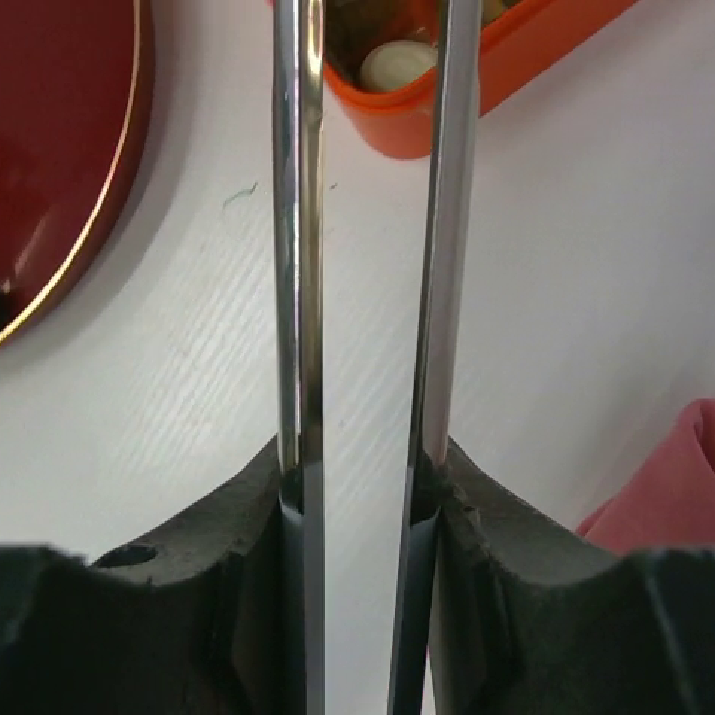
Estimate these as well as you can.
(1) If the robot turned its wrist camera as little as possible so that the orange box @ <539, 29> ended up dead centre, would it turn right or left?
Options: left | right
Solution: right
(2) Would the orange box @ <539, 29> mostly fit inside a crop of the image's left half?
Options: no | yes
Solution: no
